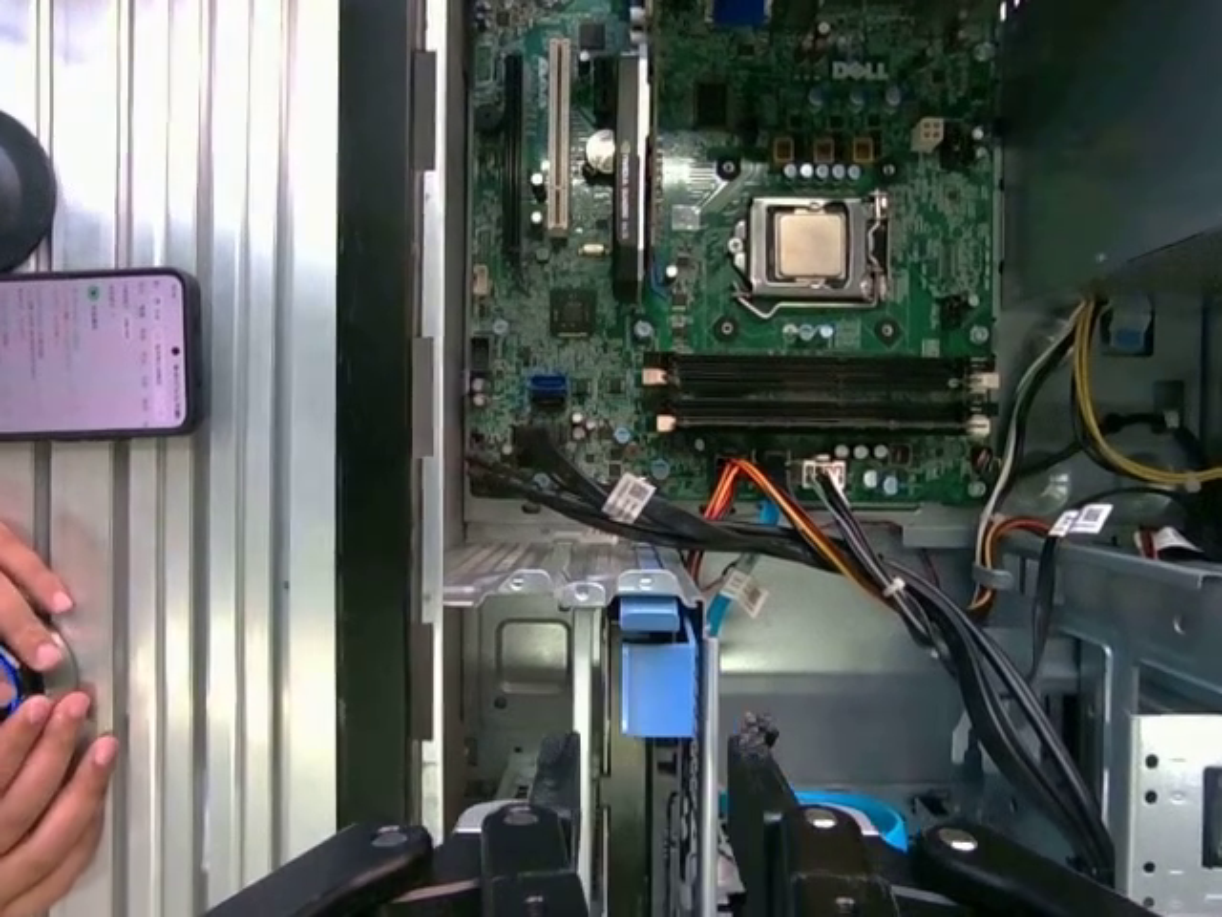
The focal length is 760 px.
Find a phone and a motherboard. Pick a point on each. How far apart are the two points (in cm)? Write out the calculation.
Phone: pixel (100, 344), depth ≈ 35.5 cm
Motherboard: pixel (736, 195), depth ≈ 35.0 cm
Offset across the image ≈ 30.8 cm
Depth offset = 35.5 − 35.0 = 0.5 cm
Straight-line distance = √(offset across the image² + depth offset²) = √(30.8² + 0.5²) = 30.8 cm
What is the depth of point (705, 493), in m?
0.352
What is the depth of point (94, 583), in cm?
37.0
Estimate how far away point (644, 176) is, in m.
0.284
